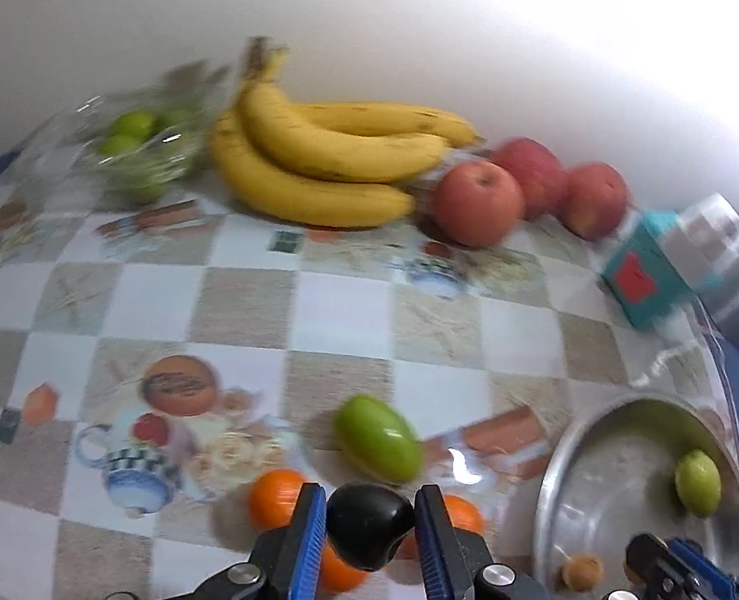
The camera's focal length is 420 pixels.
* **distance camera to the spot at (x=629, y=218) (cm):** 43.0
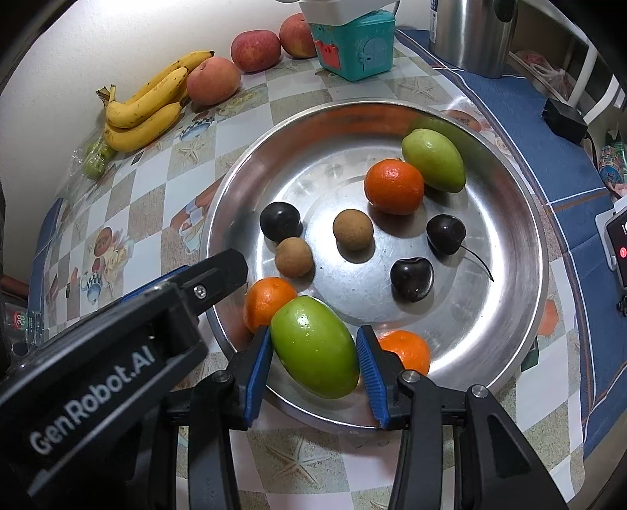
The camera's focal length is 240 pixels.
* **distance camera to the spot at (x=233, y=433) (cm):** 14.1
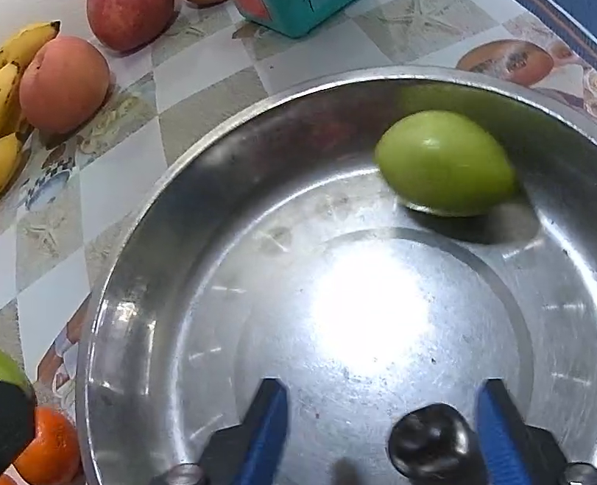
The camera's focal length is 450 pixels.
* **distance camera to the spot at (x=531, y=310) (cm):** 14.5
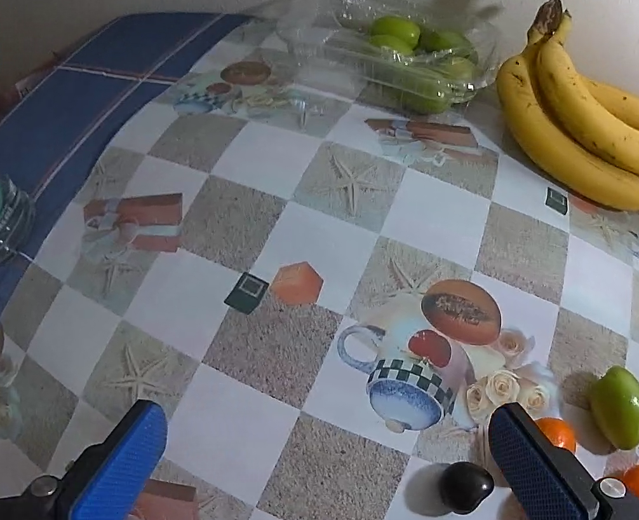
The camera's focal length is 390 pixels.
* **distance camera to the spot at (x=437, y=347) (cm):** 21.7
